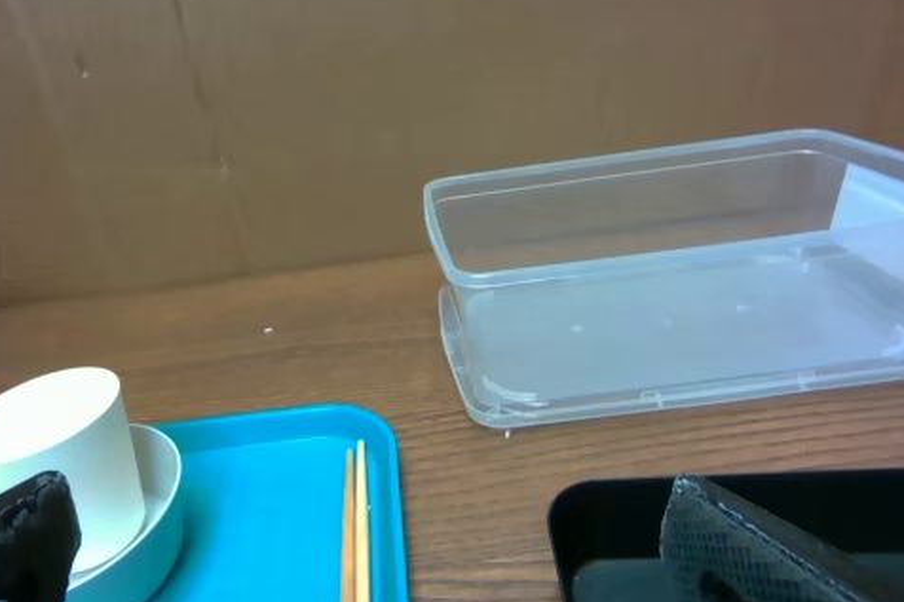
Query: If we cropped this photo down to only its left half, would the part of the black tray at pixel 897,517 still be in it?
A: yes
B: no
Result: B: no
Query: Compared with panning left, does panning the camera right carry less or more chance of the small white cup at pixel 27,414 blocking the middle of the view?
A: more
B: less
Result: B: less
